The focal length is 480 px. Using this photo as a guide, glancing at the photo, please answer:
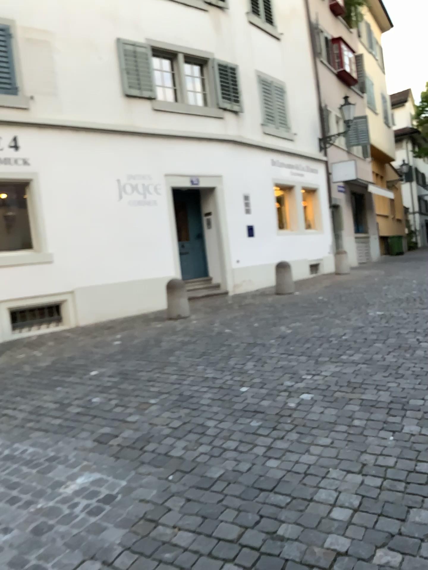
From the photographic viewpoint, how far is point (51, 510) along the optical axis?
2514mm

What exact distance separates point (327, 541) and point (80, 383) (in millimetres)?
3172

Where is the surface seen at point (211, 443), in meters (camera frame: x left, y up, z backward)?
(0.01, -1.05, -3.06)

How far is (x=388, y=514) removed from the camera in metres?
2.16

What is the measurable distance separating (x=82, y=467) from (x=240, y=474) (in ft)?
3.28

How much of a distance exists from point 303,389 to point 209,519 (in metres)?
1.75

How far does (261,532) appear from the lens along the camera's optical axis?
2.13 meters

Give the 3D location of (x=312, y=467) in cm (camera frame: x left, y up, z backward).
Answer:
(-54, -103, -263)

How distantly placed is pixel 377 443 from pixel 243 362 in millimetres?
2053

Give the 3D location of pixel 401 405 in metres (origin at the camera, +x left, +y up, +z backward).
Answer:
(-1.30, -0.88, -3.34)

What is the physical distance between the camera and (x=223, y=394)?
394cm

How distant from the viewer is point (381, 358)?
443 centimetres

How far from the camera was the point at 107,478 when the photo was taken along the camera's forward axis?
9.09 feet

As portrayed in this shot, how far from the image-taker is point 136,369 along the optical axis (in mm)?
4910

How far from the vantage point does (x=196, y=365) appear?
486 centimetres

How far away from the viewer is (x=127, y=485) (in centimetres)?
266
